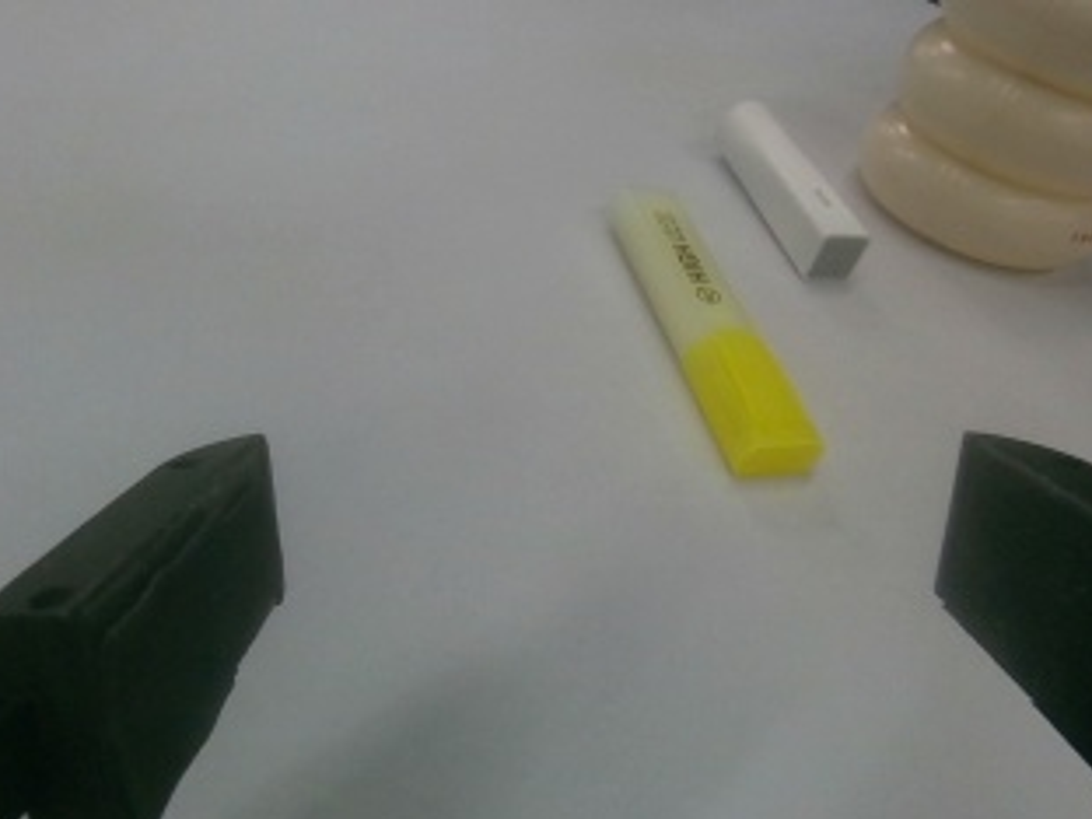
Determine whether the yellow highlighter seen at (x=768, y=442) is narrower than 0.47 in.
no
What's the distance from my viewpoint to the yellow highlighter seen at (x=768, y=442) in inches?
about 7 in
